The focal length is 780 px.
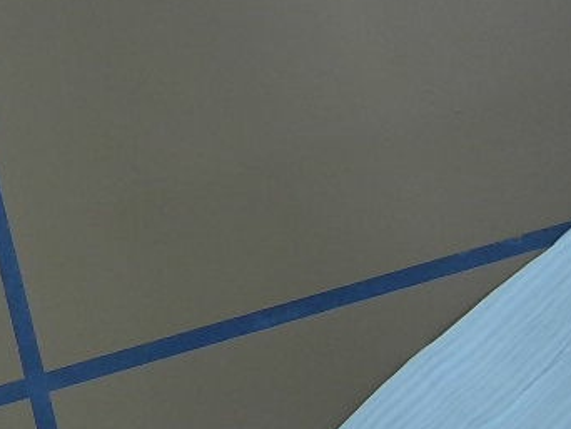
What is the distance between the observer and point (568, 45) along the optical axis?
45.4 centimetres

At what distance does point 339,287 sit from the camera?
16.41 inches

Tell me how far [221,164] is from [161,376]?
0.378 ft

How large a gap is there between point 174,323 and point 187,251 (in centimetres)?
3.8

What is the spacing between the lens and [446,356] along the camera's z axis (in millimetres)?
419

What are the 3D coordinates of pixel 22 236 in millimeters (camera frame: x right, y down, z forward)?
(-137, 12, 397)

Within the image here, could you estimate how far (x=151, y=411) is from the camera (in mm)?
395

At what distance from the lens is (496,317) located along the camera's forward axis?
1.397 feet

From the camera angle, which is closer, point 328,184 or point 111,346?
point 111,346

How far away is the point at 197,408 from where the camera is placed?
398 millimetres

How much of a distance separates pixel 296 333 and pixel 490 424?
11.0 centimetres

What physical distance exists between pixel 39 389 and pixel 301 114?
200mm

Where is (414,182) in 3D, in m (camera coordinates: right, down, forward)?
(0.070, -0.017, 0.430)

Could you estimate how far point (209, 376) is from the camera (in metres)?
0.401

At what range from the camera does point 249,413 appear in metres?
0.402

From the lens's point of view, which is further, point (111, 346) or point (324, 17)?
point (324, 17)

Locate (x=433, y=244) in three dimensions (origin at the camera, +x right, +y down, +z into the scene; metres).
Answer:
(0.079, 0.016, 0.427)

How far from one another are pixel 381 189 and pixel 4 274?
20.5cm

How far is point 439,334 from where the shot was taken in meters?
0.421

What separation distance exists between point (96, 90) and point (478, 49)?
0.707 feet
